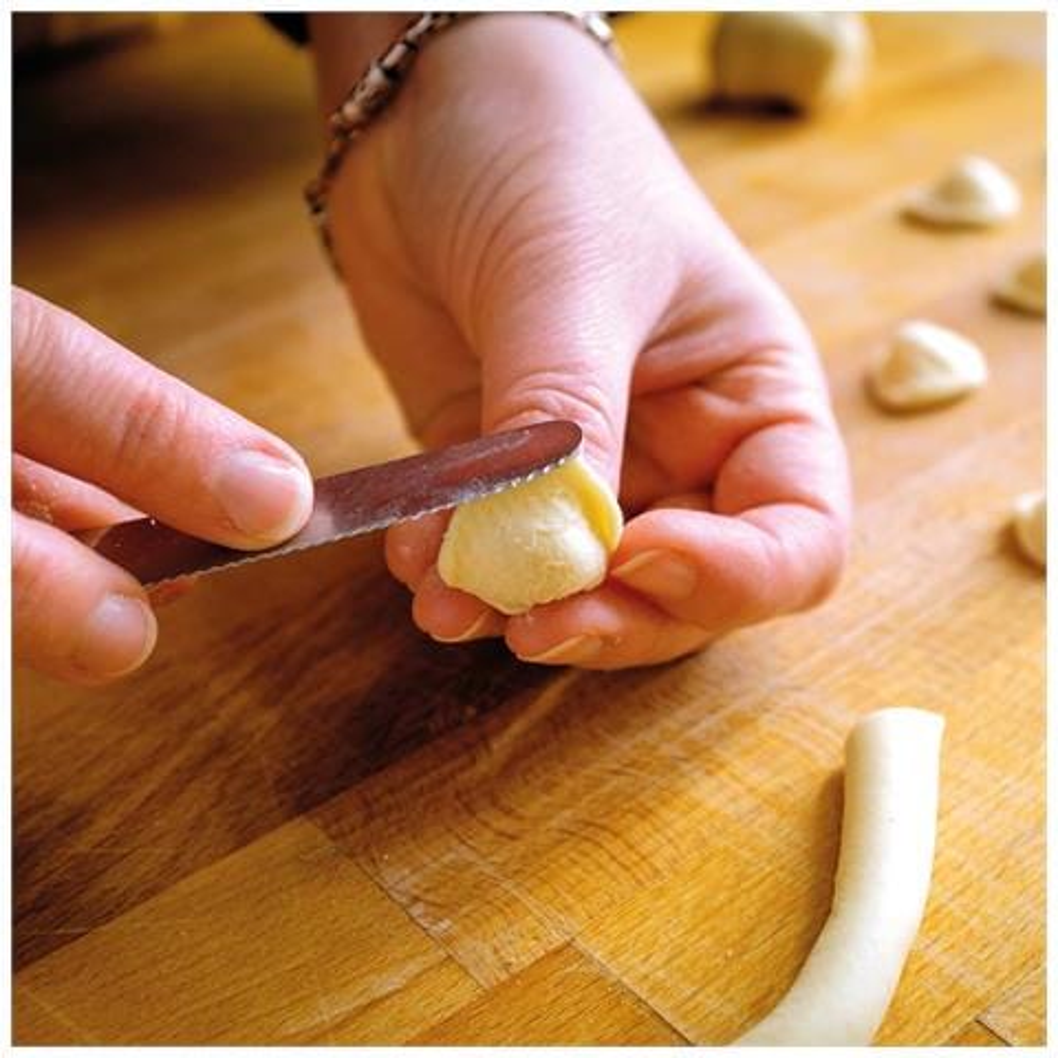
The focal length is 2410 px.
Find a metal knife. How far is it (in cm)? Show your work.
Pixel: (353, 501)
Opposite edges: (115, 563), (578, 444)
Apparent size = sqrt((578 - 115)^2 + (563 - 444)^2) = 478 px
True size: about 7.6 cm
Distance = focal length * true size / apparent size = 2410 * 7.6 / 478 = 38.3 cm
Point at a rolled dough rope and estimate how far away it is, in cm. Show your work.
Pixel: (867, 884)
Opposite edges: (823, 1043), (920, 713)
Apparent size = sqrt((920 - 823)^2 + (1043 - 713)^2) = 344 px
True size: about 5.7 cm
Distance = focal length * true size / apparent size = 2410 * 5.7 / 344 = 39.9 cm
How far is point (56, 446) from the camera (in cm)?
37.7
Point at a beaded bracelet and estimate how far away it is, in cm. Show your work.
Pixel: (389, 89)
Opposite edges: (305, 188), (598, 12)
Apparent size = sqrt((598 - 305)^2 + (188 - 12)^2) = 342 px
True size: about 7.3 cm
Distance = focal length * true size / apparent size = 2410 * 7.3 / 342 = 51.4 cm
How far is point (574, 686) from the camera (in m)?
0.447
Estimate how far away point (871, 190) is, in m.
0.631
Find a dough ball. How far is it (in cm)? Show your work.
Pixel: (534, 541)
Opposite edges: (441, 578), (616, 505)
Apparent size = sqrt((616 - 441)^2 + (578 - 505)^2) = 190 px
True size: about 3.1 cm
Distance = focal length * true size / apparent size = 2410 * 3.1 / 190 = 39.3 cm
